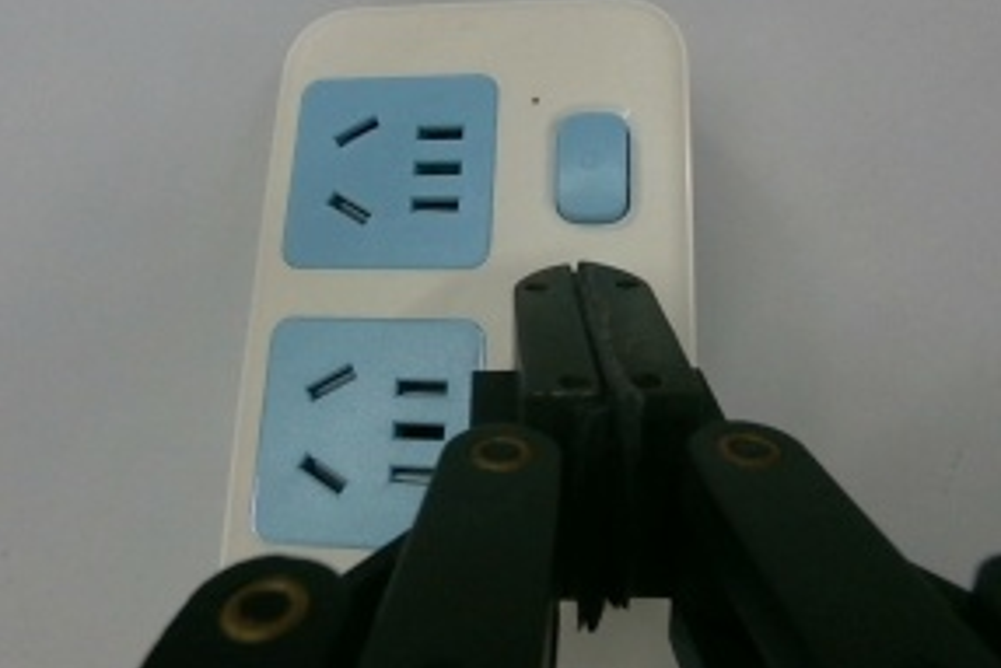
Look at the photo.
### What is the distance between the camera and the white power strip at (474, 260)? I need it in centimeters. Digits only.
11.8

### Compute the real length of the blue rocker switch at (596, 166). I need it in centimeters. Digits only.
1.8

### Tell me the width of the blue rocker switch at (596, 166) in the real world. I need it in centimeters. Digits only.
1.1

### Work out how far the blue rocker switch at (596, 166) is from the camera's viewpoint. I need it in centimeters. Digits only.
11.9

